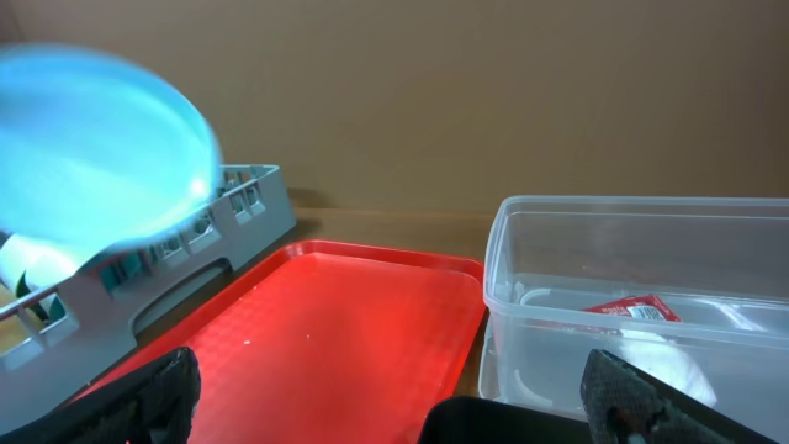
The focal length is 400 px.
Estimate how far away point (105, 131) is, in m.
0.326
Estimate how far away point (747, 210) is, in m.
0.330
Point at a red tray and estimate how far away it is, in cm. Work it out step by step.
Pixel: (329, 341)
Endpoints: (153, 342), (471, 342)
Size in pixels = 471 - 153 = 318 px
Actual size ≈ 31.4 cm
Depth = focal length × actual size / size in pixels = 400 × 31.4 / 318 = 39.5 cm
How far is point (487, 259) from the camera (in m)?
0.300
